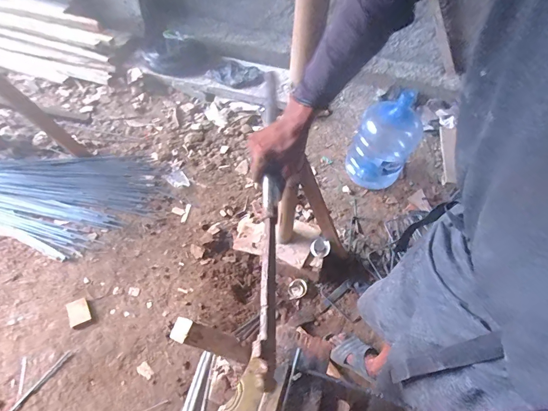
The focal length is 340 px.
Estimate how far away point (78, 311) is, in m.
1.229
